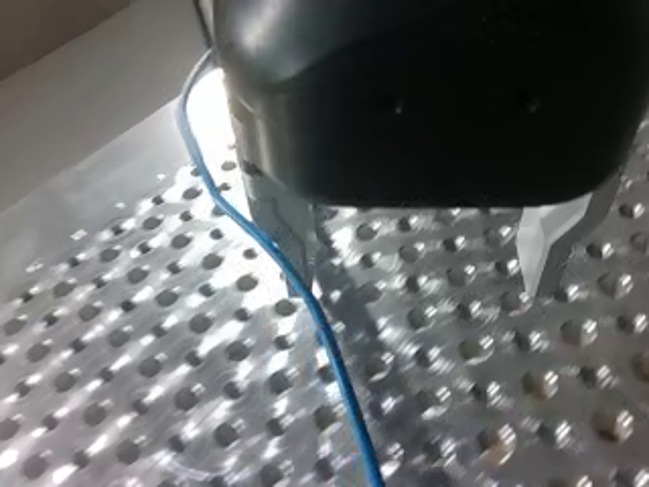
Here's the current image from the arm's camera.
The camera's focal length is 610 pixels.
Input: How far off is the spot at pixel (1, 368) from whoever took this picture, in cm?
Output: 21.4 cm
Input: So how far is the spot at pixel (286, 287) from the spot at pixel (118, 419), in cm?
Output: 6.4 cm
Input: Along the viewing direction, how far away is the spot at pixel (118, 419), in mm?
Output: 186 mm
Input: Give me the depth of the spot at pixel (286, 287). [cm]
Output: 20.6 cm
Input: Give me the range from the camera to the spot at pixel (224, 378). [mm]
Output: 187 mm
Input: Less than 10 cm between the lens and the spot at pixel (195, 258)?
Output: No
